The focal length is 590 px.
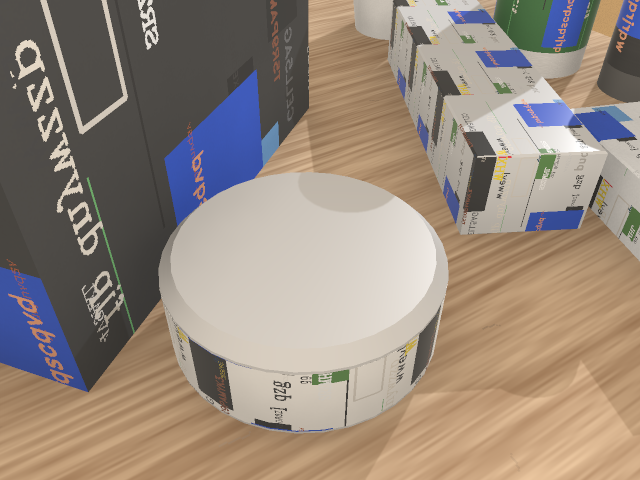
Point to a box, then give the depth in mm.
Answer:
(490, 121), 227 mm

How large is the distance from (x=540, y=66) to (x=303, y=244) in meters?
0.231

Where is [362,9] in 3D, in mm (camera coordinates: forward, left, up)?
(377, -27, 148)

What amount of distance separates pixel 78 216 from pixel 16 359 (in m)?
0.056

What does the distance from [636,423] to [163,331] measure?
0.477 ft

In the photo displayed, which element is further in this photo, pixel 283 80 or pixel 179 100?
pixel 283 80

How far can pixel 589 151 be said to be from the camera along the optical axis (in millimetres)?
211

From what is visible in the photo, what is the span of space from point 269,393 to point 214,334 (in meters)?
0.021

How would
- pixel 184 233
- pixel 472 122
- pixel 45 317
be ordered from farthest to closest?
pixel 472 122 → pixel 184 233 → pixel 45 317

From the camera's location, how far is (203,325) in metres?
0.150

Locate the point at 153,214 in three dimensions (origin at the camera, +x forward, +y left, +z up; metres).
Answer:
(0.186, 0.053, 0.008)

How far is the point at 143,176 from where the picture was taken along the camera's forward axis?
0.578 ft

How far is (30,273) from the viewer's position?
5.65 inches

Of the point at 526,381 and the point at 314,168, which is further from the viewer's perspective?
the point at 314,168

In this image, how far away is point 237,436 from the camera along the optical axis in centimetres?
16.4

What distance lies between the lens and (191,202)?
208mm

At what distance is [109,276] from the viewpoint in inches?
6.73

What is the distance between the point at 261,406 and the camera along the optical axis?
0.154 m
